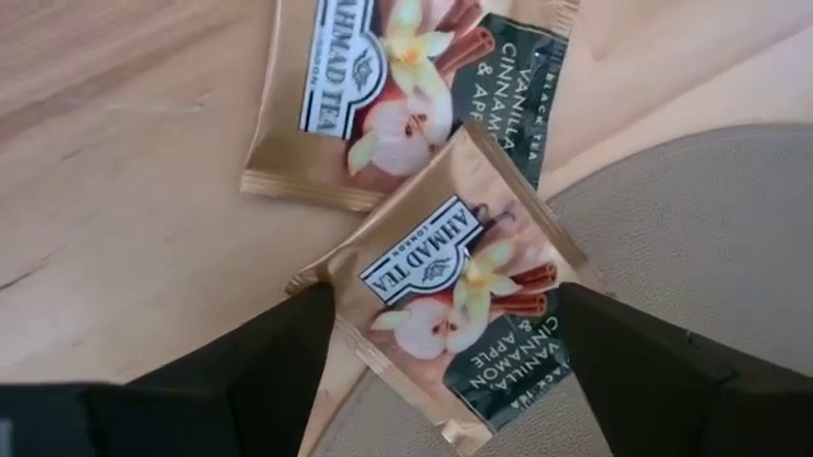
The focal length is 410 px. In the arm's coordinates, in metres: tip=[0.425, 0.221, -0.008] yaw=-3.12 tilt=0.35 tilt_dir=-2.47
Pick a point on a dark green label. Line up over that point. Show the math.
Dark green label: at (510, 368)
Spot straight below the gripper: (447, 303)
Error right in the image ≈ 0.017 m
Error up in the image ≈ -0.017 m
Image right, in the arm's axes = (cos(yaw), sin(yaw)) = (cos(-3.12), sin(-3.12)) = (-1.000, -0.022)
Image up, in the arm's axes = (-sin(yaw), cos(yaw)) = (0.022, -1.000)
Move = error right × image right + error up × image up = 0.017 × (-1.000, -0.022) + (-0.017) × (0.022, -1.000) = (-0.017, 0.017) m
New position = tip + move = (0.425, 0.221) + (-0.017, 0.017) = (0.408, 0.238) m
Distance to move = √((-0.017)² + 0.017²) = 0.024 m
Lined up already (within 0.02 m)? 0.024 ≥ 0.02, so no
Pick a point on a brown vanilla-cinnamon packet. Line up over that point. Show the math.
Brown vanilla-cinnamon packet: at (390, 69)
Spot straight below the gripper: (447, 303)
Error right in the image ≈ -0.017 m
Error up in the image ≈ 0.057 m
Image right, in the arm's axes = (cos(yaw), sin(yaw)) = (cos(-3.12), sin(-3.12)) = (-1.000, -0.022)
Image up, in the arm's axes = (-sin(yaw), cos(yaw)) = (0.022, -1.000)
Move = error right × image right + error up × image up = -0.017 × (-1.000, -0.022) + 0.057 × (0.022, -1.000) = (0.018, -0.057) m
New position = tip + move = (0.425, 0.221) + (0.018, -0.057) = (0.443, 0.164) m
Distance to move = √(0.018² + (-0.057)²) = 0.060 m
Lined up already (within 0.02 m)? 0.060 ≥ 0.02, so no
